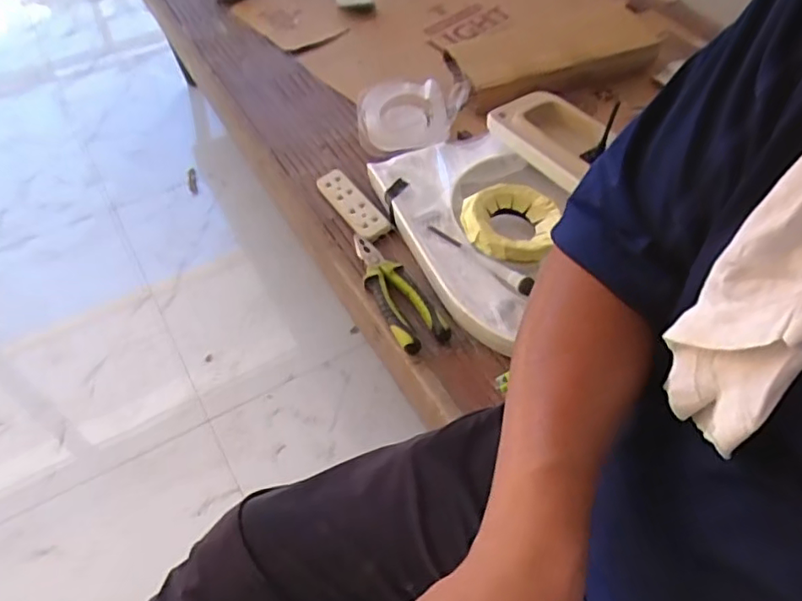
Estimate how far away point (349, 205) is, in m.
0.848
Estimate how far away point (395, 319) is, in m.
0.738
